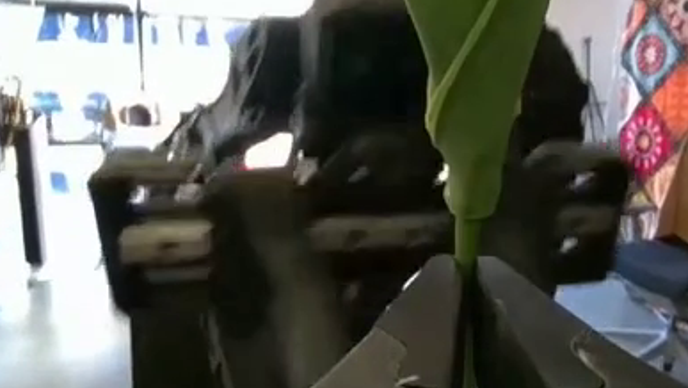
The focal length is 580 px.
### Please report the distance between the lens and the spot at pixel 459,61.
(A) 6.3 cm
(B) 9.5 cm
(B)

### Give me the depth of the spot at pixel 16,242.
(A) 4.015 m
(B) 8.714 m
(A)

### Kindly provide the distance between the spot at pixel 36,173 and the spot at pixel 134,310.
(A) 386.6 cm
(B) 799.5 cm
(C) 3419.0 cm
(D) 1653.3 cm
(A)

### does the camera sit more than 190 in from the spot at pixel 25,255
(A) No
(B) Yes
(A)

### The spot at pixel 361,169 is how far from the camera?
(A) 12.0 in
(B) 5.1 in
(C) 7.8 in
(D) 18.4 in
(C)

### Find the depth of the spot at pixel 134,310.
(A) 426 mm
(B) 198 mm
(B)

